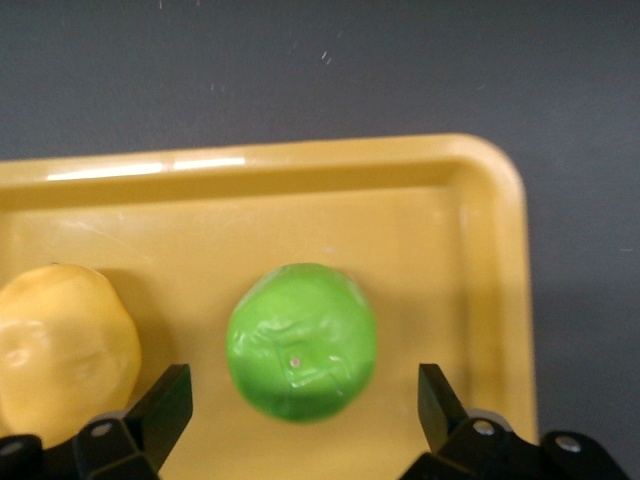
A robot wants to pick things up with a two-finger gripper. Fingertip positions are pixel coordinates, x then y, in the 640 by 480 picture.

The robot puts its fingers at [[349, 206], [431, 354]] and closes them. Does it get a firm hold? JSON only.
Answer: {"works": false, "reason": "misses"}

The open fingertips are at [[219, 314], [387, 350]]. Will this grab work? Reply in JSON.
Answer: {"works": true}

